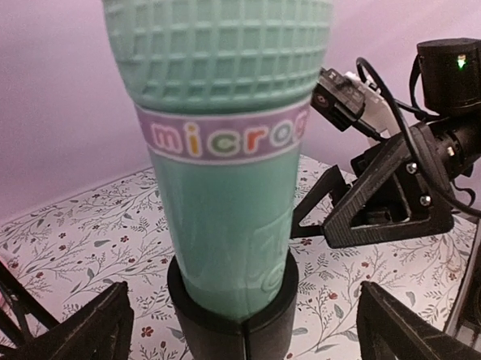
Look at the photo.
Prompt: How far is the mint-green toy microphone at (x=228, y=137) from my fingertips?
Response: 7.2 cm.

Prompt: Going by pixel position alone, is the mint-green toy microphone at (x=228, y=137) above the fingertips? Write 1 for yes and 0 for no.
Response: 1.

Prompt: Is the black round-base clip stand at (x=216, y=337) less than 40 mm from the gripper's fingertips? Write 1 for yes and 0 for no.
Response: 1

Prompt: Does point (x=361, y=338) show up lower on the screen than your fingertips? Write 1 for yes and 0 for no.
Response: 1.

